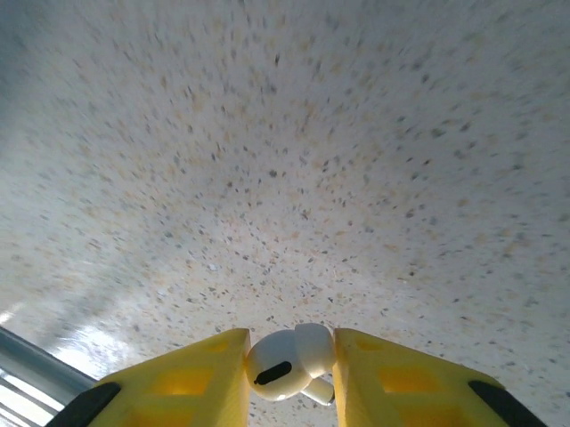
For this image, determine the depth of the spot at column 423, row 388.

69mm

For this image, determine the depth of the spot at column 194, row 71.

158mm

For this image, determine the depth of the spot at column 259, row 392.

82mm

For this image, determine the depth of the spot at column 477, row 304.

150mm

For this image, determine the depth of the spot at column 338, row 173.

152mm

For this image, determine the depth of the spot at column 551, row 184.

129mm

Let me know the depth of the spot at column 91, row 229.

205mm

